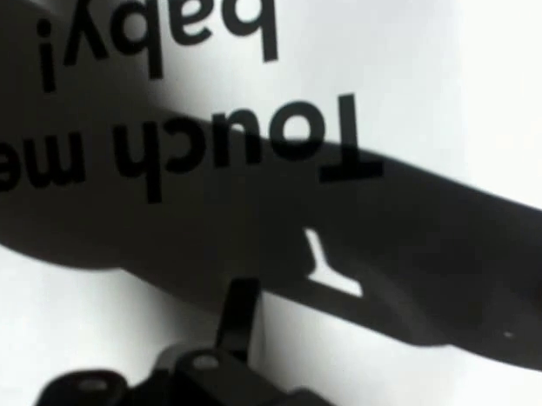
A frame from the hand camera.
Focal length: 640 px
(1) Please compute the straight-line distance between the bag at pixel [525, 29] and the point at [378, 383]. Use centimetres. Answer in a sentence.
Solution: The Euclidean distance from the bag at pixel [525, 29] to the point at [378, 383] measures 9.5 centimeters.
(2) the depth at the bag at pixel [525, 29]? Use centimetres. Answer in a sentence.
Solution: From the lens, the bag at pixel [525, 29] is about 15.0 centimeters away.
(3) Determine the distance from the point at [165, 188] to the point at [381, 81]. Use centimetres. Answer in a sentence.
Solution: A string stretched from the point at [165, 188] to the point at [381, 81] would measure 6.7 centimeters.
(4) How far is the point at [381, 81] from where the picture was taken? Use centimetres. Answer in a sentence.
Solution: Along the camera's viewing axis, the point at [381, 81] is 16.2 centimeters out.
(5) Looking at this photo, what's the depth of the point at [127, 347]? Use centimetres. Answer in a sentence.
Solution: The point at [127, 347] sits 18.8 centimeters from the camera.
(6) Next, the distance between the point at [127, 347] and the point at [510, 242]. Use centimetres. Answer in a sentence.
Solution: The distance from the point at [127, 347] to the point at [510, 242] is 11.2 centimeters.
